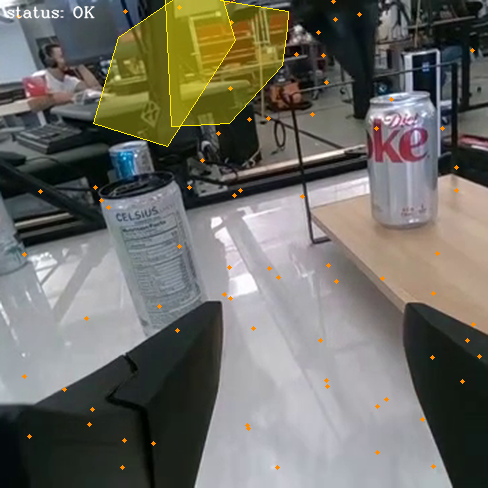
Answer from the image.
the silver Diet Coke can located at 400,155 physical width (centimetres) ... 6.5
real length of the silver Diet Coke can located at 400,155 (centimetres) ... 12.8
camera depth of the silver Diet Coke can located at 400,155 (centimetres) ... 41.5
